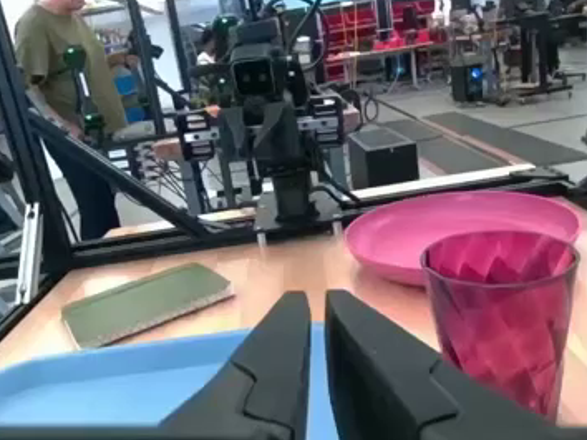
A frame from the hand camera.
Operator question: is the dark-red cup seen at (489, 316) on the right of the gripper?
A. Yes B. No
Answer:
A.
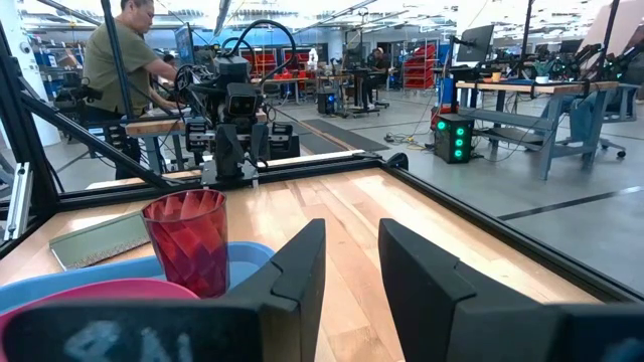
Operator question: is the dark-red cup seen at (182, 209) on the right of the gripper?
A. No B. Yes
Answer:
A.
